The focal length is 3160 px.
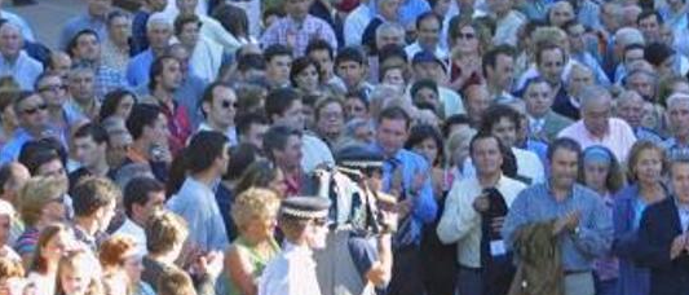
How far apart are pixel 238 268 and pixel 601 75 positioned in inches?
264

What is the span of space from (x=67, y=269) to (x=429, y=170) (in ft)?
14.9

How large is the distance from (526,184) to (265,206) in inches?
124

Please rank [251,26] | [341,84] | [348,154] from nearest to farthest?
[348,154] → [341,84] → [251,26]

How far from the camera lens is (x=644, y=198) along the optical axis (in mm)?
16782

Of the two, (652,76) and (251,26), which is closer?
(652,76)

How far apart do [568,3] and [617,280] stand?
5186 millimetres

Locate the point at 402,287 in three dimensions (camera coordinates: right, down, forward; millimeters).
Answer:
(317, 765, 17228)

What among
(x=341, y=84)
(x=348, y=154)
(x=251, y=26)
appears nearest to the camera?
(x=348, y=154)

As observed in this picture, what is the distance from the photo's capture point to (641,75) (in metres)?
19.7

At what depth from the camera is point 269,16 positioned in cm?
2291

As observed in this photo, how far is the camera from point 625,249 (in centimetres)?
1669

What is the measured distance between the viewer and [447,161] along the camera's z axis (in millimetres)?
17975

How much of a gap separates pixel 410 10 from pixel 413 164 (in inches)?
223

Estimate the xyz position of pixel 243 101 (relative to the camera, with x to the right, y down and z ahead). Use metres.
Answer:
(-0.59, -0.27, 18.39)

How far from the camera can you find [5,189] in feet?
52.3

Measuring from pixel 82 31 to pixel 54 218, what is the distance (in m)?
5.83

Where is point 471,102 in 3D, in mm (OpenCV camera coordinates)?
(794, -280, 19800)

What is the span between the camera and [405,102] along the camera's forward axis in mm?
18751

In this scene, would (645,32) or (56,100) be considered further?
(645,32)

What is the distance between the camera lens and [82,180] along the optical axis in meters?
15.1

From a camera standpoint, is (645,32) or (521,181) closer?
(521,181)

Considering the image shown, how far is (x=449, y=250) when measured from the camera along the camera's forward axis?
17.3 metres
